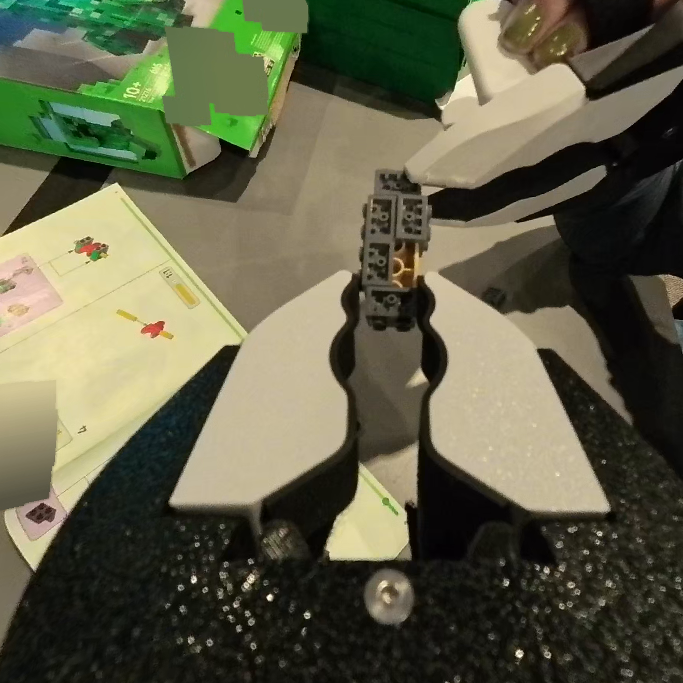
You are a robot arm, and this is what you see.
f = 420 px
**Question:** In terms of depth, which comes first from the camera: point (280,468) or the open instruction booklet at (65,325)?
(A) point (280,468)
(B) the open instruction booklet at (65,325)
**Answer:** A

**Question:** How far from the camera would you say the green box at (48,67) is?
(A) 19.6 cm
(B) 34.6 cm
**Answer:** B

**Question:** Tell me by how much point (496,294) is farther from the camera than point (105,526).
(A) 30.6 cm
(B) 15.1 cm
**Answer:** A

**Question:** quick check: point (564,509) or point (172,152) closer to cam?
(A) point (172,152)
(B) point (564,509)
**Answer:** B

**Question:** What depth does the camera see point (418,546) at?
(A) 29.3 cm
(B) 52.4 cm
(C) 93.8 cm
**Answer:** A

**Question:** How far is point (358,393) from where the picture was taken?
(A) 67.7 cm
(B) 33.4 cm
**Answer:** B

